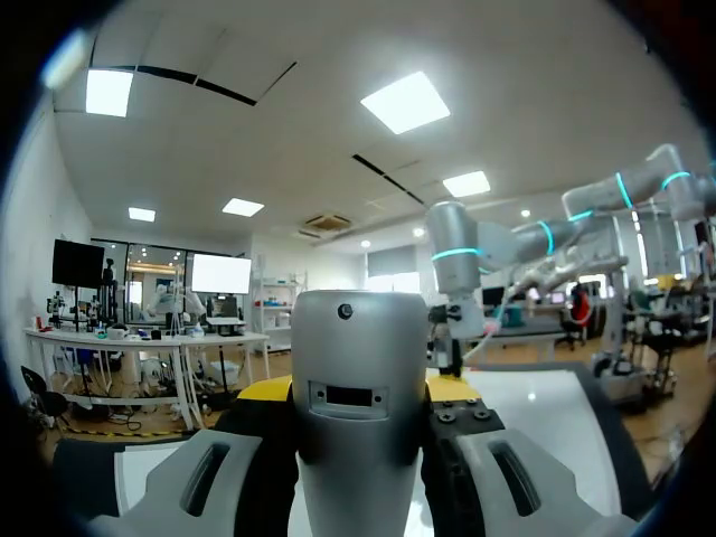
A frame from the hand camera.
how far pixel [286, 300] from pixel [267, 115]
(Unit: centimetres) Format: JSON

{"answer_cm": 414.7}

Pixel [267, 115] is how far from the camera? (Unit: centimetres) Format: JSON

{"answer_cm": 163.0}

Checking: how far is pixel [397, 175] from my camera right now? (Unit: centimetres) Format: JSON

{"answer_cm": 291.2}

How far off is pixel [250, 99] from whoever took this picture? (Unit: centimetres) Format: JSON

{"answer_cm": 136.7}

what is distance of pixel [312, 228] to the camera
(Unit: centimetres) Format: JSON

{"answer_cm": 480.8}

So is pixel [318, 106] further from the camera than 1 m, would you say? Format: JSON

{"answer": true}

